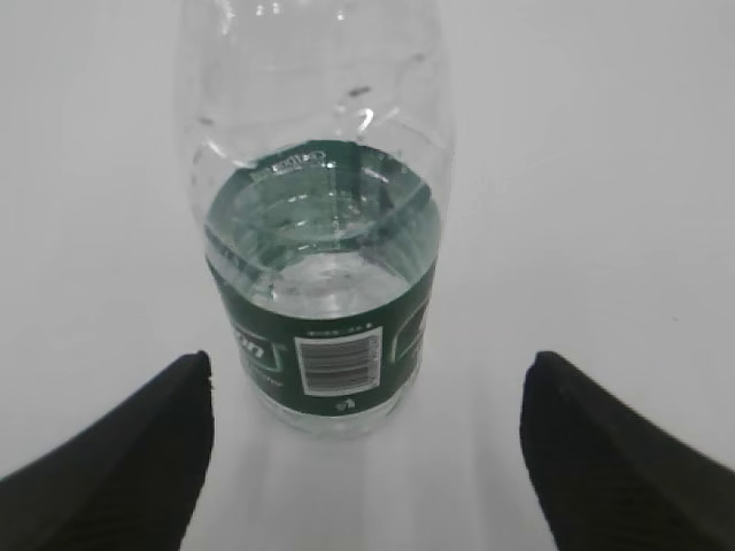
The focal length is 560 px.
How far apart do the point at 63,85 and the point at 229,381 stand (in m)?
0.22

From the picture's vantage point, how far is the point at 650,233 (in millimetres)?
245

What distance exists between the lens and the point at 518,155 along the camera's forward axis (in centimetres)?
27.9

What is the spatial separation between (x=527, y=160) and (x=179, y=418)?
22.1 centimetres

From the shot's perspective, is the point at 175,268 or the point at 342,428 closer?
the point at 342,428

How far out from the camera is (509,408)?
0.19 m

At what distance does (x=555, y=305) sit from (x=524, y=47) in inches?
7.52

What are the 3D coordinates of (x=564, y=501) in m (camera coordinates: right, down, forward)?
(0.033, 0.042, 0.097)

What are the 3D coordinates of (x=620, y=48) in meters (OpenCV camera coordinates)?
(0.151, -0.124, 0.342)

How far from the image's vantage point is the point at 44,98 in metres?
0.31

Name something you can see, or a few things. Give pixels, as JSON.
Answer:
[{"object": "water", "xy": [327, 270]}]

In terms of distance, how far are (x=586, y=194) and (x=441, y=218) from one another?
70 millimetres

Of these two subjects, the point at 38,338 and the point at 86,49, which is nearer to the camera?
the point at 38,338

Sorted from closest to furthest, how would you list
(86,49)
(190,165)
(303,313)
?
(303,313) → (190,165) → (86,49)

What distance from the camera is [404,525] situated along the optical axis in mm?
170

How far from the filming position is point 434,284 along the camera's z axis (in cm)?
22.8

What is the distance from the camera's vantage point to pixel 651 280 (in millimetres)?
229

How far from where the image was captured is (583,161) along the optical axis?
0.28 metres
